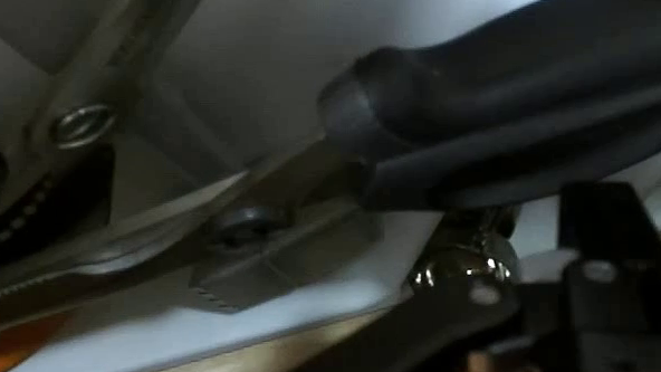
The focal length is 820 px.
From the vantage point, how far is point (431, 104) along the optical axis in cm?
15.7

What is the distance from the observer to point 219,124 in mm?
232

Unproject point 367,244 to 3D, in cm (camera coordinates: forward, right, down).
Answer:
(28.6, 1.3, 2.0)

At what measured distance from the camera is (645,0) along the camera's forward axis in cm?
15.5

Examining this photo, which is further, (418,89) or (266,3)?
(266,3)

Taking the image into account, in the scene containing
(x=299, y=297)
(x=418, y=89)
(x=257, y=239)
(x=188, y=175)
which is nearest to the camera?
(x=418, y=89)

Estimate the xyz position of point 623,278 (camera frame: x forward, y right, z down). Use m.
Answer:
(0.117, 0.043, 0.014)

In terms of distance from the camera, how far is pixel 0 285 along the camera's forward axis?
0.645ft

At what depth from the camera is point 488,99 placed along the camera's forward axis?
15.8 cm

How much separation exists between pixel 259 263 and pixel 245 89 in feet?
0.21

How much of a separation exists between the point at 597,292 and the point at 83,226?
139mm

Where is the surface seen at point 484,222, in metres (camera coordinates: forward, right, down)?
(0.277, 0.052, 0.013)

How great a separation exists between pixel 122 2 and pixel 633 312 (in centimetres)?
10.6

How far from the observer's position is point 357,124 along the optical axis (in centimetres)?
15.7

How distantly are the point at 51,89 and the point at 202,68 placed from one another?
4.7cm

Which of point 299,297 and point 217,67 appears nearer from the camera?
point 217,67

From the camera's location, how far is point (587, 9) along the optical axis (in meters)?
0.16

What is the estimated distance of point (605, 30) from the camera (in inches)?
6.10

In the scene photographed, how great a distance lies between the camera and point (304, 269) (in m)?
0.28

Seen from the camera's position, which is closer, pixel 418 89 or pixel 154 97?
pixel 418 89

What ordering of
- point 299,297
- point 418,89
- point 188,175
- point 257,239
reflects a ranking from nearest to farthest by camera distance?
1. point 418,89
2. point 257,239
3. point 188,175
4. point 299,297

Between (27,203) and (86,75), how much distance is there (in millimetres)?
45

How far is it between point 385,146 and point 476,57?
25 mm
